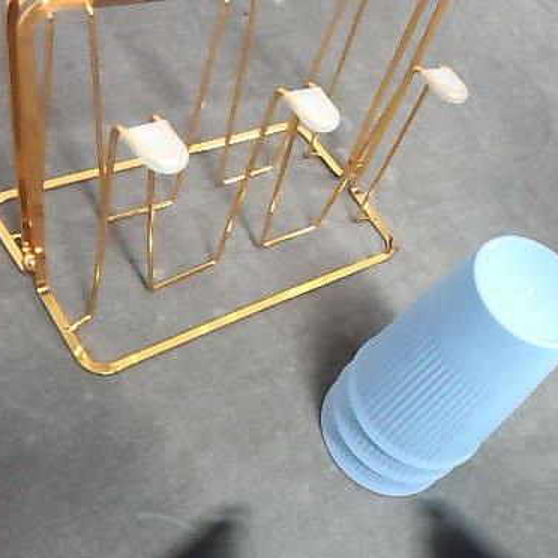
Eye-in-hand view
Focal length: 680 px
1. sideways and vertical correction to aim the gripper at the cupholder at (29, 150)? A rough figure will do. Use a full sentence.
The lateral and vertical move bringing the gripper in line with the cupholder at (29, 150) is 14cm to the left and 5cm up.
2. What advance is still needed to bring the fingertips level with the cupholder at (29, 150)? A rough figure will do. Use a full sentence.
In the gripper's forward direction, the gap from the tips to the cupholder at (29, 150) measures 22cm.
